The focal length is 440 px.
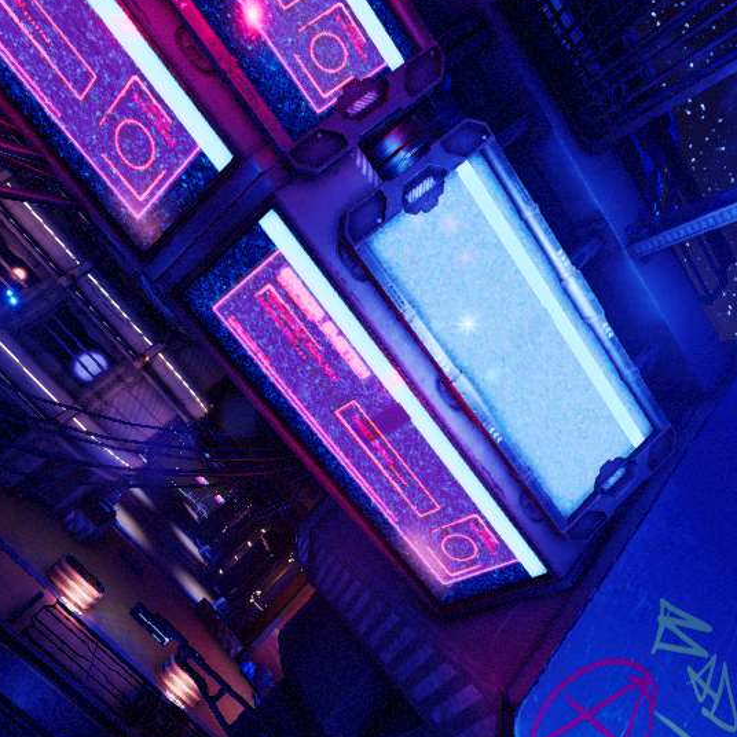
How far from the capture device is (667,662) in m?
4.80

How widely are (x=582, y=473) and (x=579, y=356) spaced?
1.13m

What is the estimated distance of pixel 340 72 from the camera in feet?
11.5

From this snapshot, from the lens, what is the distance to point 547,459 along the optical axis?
4.26m

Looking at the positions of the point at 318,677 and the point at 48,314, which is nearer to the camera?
the point at 318,677

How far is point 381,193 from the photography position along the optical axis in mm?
3569

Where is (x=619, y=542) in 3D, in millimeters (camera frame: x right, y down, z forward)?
(2567, 1798, 4680)

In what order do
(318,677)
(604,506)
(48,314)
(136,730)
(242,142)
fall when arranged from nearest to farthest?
1. (242,142)
2. (604,506)
3. (318,677)
4. (136,730)
5. (48,314)

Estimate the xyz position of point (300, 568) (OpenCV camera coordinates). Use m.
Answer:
(-5.16, 14.93, 32.23)

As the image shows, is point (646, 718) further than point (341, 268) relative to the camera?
Yes

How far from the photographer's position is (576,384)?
4316 millimetres

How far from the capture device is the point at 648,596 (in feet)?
15.5

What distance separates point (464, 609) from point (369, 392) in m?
2.87

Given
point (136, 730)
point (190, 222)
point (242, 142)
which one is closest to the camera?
point (242, 142)

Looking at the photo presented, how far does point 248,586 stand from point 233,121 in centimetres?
3845

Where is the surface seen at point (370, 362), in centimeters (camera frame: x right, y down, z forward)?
(1, -5, 411)

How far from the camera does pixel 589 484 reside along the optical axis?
4413 mm

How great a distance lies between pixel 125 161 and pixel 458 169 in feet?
9.47

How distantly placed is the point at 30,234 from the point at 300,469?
21.1 metres

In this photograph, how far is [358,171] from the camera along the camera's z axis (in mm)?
3923

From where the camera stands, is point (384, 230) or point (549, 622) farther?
point (549, 622)

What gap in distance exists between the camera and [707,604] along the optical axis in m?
5.14

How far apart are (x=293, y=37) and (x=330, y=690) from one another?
808cm
